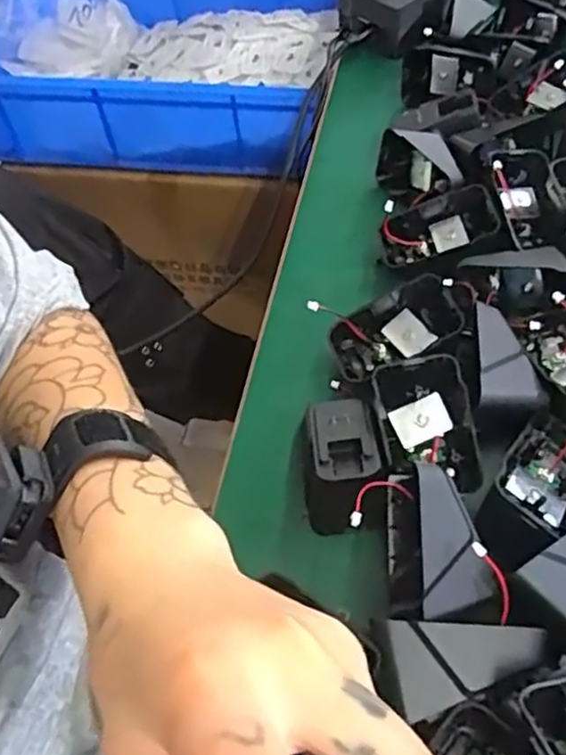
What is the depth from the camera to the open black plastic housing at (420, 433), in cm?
34.0
